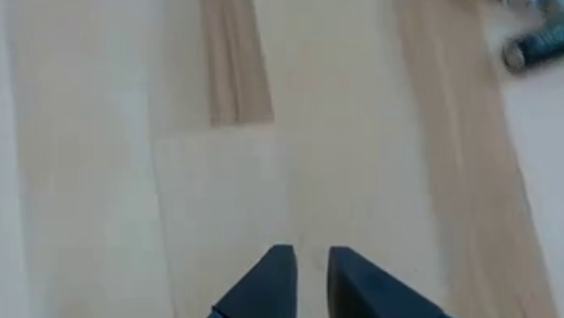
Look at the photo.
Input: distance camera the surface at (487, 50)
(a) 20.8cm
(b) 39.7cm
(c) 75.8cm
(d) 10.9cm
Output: a
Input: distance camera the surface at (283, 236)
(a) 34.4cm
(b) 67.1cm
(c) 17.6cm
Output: c
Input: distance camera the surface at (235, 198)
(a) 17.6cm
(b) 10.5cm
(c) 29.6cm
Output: a
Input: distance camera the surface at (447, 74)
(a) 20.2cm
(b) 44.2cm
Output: a
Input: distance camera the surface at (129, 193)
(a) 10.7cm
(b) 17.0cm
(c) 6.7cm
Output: b
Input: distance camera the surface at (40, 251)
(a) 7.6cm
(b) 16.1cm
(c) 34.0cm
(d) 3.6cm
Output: b
